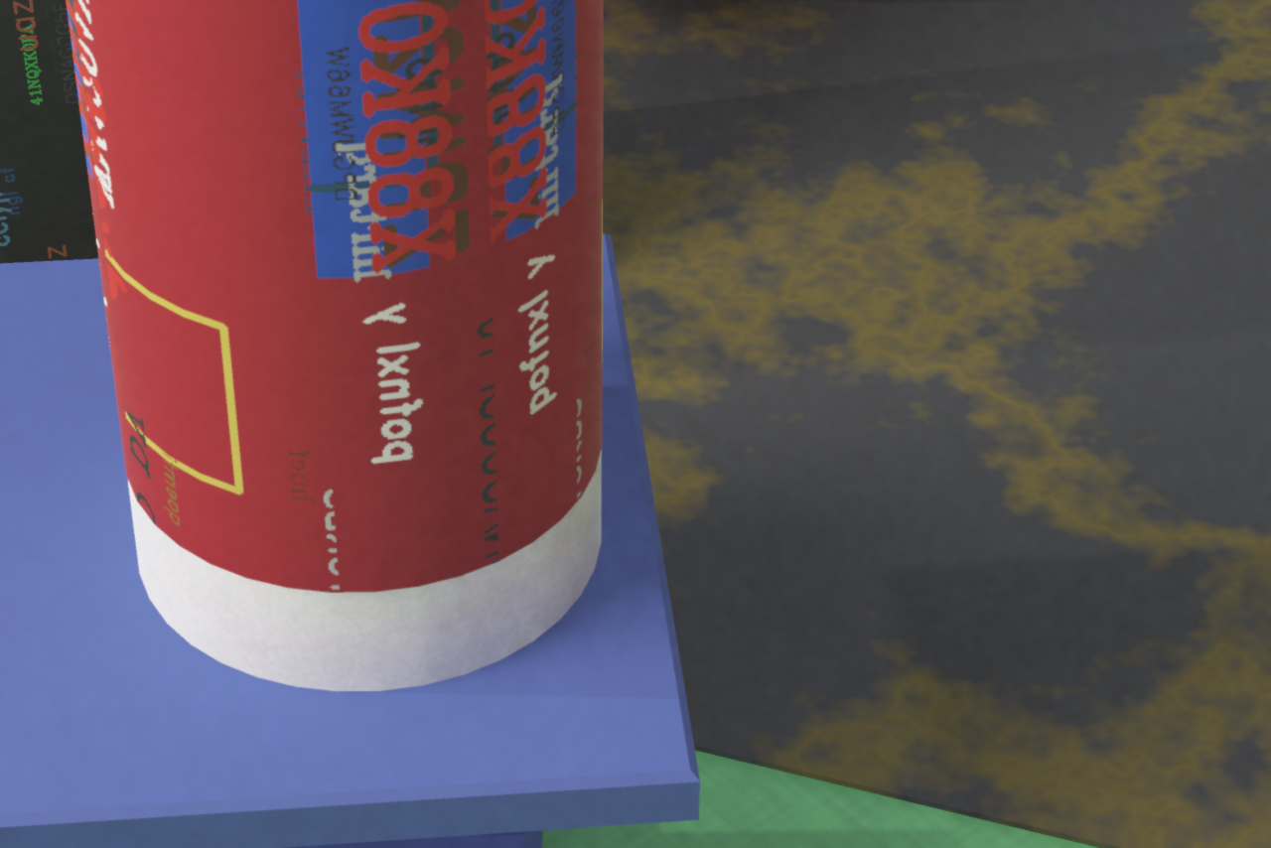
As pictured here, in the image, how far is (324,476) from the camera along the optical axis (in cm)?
31.3

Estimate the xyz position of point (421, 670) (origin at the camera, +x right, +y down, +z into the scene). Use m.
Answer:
(-0.024, 0.028, 0.332)

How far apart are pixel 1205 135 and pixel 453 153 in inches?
11.03

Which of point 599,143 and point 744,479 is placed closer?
point 599,143

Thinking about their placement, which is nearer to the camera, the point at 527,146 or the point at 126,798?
the point at 527,146

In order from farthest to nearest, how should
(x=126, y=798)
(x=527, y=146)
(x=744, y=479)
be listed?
(x=744, y=479) > (x=126, y=798) > (x=527, y=146)

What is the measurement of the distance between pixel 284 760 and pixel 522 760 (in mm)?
26

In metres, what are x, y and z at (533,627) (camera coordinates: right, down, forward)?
(-0.012, 0.023, 0.338)

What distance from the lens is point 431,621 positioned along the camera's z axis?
1.076ft

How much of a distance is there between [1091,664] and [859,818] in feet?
0.154

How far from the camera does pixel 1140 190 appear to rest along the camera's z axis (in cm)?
52.7

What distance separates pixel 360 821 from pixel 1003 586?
14.9 centimetres

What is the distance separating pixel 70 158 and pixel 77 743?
0.156m

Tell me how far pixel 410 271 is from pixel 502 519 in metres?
0.038

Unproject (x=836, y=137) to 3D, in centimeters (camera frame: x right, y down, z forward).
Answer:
(3.7, -5.3, 54.0)

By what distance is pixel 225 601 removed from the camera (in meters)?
0.329

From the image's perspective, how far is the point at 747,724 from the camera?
1.376 feet

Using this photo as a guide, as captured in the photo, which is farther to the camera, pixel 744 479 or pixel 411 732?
pixel 744 479

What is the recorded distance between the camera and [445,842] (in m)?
0.391

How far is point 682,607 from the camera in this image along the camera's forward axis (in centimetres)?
43.9

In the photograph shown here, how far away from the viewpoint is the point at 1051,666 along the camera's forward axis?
0.429 meters

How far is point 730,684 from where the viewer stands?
426 millimetres

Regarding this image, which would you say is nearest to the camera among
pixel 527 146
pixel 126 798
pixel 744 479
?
pixel 527 146
